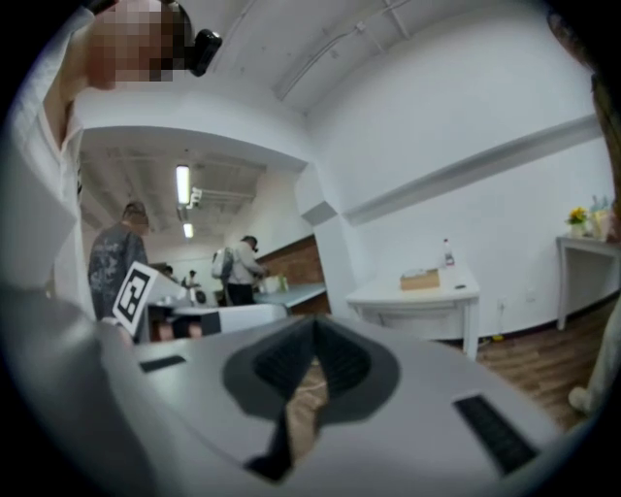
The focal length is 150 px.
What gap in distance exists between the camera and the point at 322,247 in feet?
5.350

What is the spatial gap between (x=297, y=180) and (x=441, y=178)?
4.723 feet

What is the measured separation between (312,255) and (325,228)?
0.600 meters

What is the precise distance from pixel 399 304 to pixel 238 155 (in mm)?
1779

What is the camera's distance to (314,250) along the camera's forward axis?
6.672 feet

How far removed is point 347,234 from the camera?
1.443 metres

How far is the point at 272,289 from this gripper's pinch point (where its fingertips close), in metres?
2.050

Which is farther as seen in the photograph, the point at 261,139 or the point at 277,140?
the point at 277,140

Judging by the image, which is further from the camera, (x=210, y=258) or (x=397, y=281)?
(x=210, y=258)

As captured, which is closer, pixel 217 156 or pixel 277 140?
pixel 277 140

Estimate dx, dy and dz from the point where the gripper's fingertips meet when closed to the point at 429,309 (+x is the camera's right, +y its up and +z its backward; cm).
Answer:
(61.5, -27.6, -50.6)

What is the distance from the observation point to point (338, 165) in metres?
1.419

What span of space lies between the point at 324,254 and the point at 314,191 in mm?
684

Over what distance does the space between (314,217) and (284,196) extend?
933mm

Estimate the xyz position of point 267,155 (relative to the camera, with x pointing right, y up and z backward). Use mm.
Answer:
(-456, 912, -1311)

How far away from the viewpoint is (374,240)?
137.8cm

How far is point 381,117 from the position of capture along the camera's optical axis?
3.305ft

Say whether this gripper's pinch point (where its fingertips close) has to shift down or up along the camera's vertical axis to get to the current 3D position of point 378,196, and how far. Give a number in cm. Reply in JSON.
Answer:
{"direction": "up", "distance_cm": 47.5}

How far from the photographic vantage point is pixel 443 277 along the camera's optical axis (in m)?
0.750

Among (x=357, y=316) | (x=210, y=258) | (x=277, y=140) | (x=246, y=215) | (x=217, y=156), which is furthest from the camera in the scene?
(x=210, y=258)

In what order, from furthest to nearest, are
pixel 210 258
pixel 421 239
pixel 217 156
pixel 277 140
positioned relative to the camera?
pixel 210 258
pixel 217 156
pixel 277 140
pixel 421 239

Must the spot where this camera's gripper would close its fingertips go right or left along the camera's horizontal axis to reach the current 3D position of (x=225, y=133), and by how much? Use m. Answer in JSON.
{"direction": "left", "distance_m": 0.741}

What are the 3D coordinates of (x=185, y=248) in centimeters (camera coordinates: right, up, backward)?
(-474.3, -6.8, -449.8)

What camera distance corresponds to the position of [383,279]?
123.5 centimetres

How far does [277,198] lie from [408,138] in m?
2.066

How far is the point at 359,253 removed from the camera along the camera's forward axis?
1.483 metres

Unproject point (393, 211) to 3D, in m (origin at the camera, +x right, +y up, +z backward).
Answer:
(0.730, 0.317, -1.212)
